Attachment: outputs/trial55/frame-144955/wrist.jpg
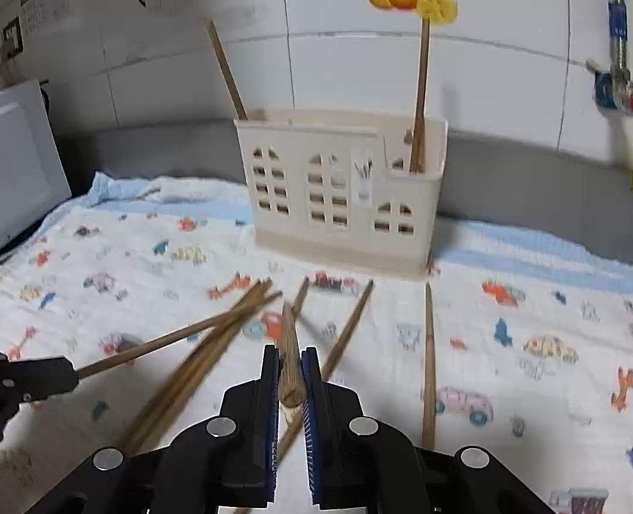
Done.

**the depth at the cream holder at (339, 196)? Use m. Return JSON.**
{"estimate_m": 0.324}

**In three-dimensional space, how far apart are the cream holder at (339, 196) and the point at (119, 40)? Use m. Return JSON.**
{"estimate_m": 0.453}

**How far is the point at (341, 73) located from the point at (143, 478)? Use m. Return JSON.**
{"estimate_m": 0.433}

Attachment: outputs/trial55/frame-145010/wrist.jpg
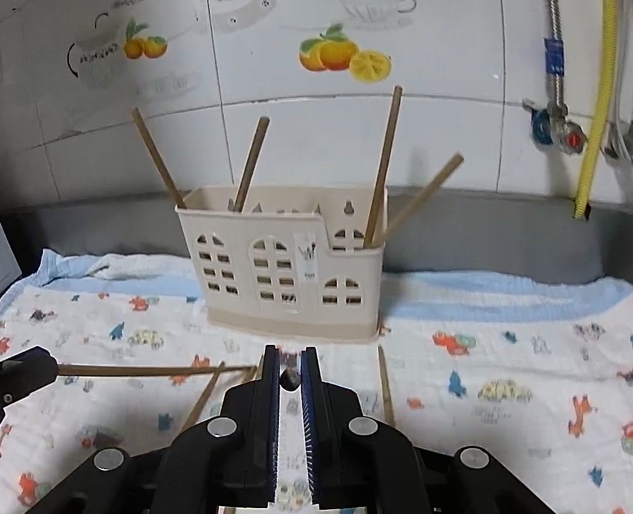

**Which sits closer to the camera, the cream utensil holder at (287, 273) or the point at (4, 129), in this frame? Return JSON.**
{"estimate": "cream utensil holder at (287, 273)"}

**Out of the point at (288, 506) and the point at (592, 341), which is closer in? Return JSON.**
{"estimate": "point at (288, 506)"}

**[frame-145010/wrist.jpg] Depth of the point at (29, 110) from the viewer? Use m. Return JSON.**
{"estimate_m": 0.420}

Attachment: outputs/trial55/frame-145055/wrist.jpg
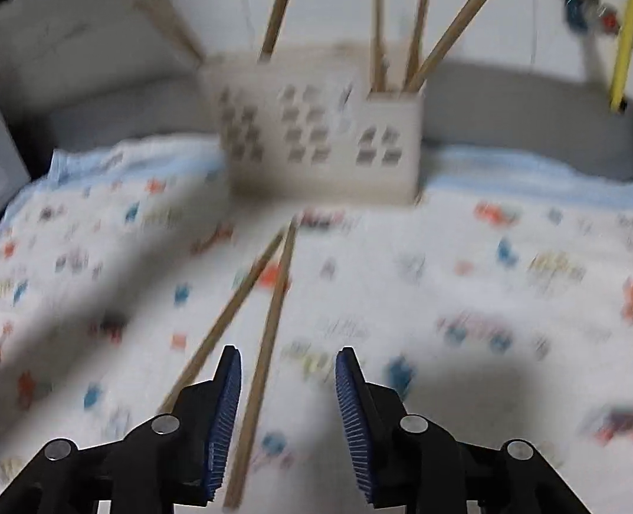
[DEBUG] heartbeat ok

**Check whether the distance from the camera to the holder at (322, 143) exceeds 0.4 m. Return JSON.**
{"estimate": false}

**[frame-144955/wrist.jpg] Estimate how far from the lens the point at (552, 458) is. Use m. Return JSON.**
{"estimate_m": 0.182}

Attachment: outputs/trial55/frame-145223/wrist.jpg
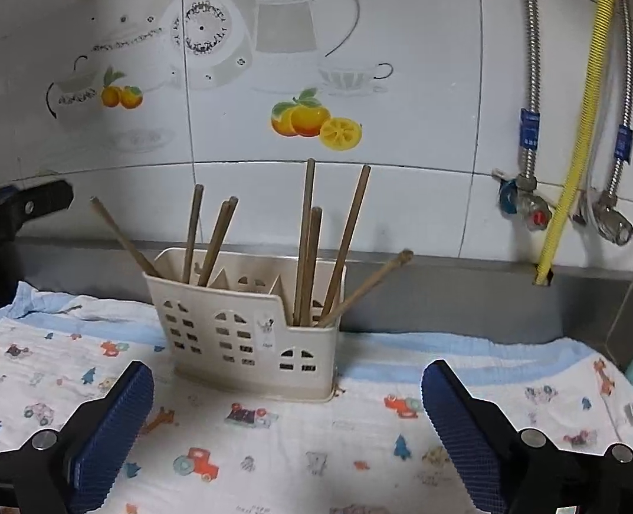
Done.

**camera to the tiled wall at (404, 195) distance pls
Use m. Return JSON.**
{"estimate_m": 0.411}

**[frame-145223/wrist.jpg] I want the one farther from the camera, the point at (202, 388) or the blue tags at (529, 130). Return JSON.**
{"estimate": "point at (202, 388)"}

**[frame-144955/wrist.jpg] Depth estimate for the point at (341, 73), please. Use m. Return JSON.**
{"estimate_m": 0.394}

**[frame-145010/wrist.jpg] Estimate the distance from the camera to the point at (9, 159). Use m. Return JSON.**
{"estimate_m": 0.470}

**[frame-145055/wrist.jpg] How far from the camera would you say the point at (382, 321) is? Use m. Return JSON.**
{"estimate_m": 0.241}

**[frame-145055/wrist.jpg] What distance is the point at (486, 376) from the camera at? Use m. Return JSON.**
{"estimate_m": 0.202}

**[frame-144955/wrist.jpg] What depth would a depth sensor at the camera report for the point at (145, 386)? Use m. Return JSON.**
{"estimate_m": 0.250}

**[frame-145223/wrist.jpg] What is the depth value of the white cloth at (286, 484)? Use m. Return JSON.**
{"estimate_m": 0.284}

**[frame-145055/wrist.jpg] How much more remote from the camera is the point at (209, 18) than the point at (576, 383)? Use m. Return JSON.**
{"estimate_m": 0.173}

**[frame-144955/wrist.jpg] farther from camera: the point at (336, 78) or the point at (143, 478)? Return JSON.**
{"estimate": "point at (336, 78)"}

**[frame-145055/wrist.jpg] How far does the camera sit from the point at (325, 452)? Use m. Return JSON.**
{"estimate_m": 0.179}

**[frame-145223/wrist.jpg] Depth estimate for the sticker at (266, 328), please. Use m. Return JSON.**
{"estimate_m": 0.329}

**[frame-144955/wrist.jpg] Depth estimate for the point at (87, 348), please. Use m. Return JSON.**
{"estimate_m": 0.281}

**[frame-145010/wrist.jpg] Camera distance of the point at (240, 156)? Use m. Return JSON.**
{"estimate_m": 0.434}

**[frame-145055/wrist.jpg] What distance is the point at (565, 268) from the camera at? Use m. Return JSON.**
{"estimate_m": 0.258}

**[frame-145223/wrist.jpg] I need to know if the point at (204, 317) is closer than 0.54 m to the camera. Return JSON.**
{"estimate": true}

